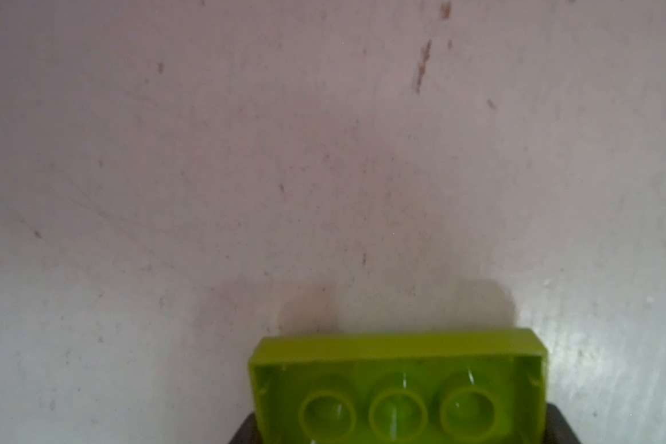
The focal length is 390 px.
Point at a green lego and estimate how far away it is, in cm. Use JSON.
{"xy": [378, 409], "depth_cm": 8.6}
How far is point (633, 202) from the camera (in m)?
0.086
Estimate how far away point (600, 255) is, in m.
0.089
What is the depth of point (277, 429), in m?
0.090
